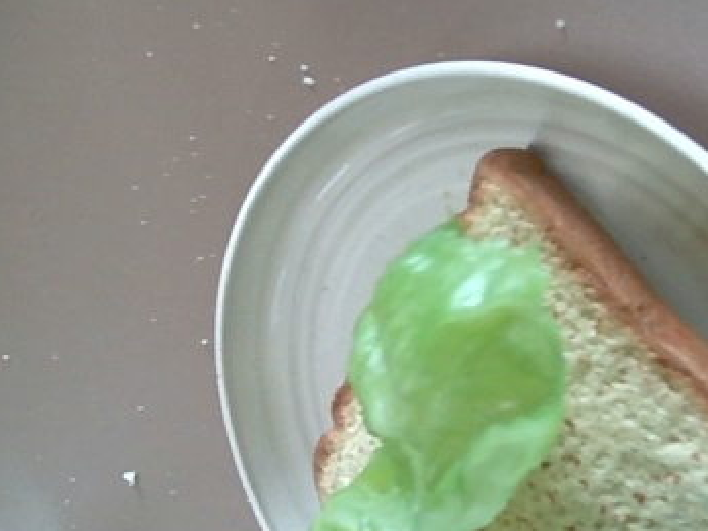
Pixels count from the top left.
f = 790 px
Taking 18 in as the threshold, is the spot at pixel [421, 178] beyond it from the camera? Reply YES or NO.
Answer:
NO
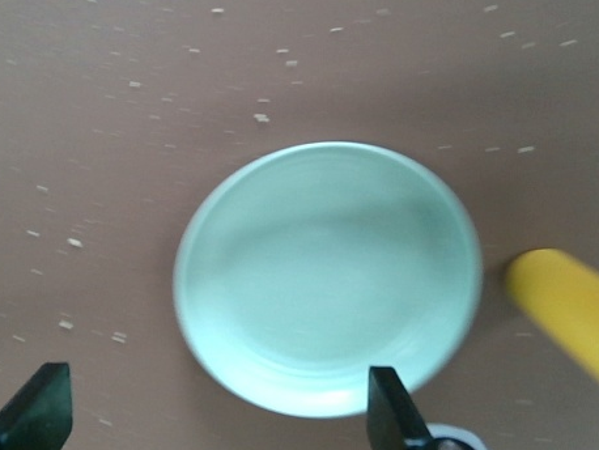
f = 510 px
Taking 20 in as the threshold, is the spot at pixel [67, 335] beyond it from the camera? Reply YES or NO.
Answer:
NO
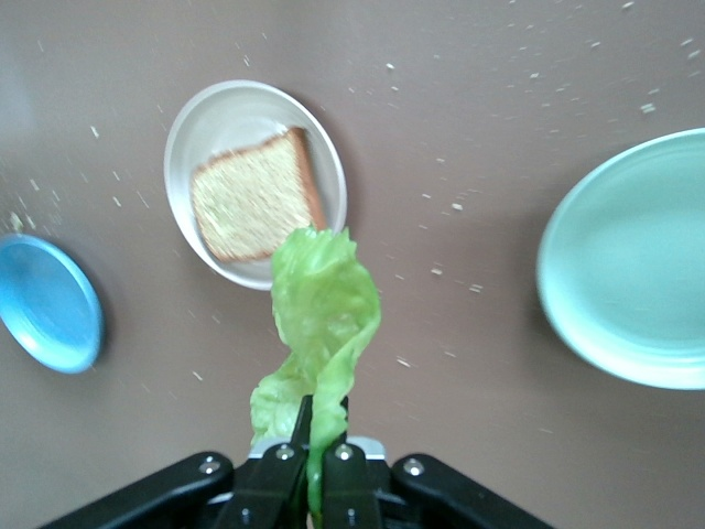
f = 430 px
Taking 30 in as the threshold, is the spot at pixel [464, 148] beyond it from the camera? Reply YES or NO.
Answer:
NO
